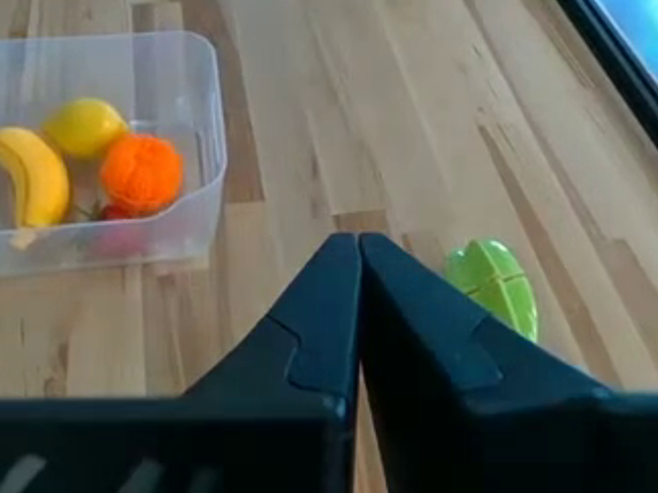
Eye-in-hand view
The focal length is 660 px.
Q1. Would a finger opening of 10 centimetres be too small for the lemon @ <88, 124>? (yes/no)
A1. no

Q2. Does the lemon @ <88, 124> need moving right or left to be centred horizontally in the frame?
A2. right

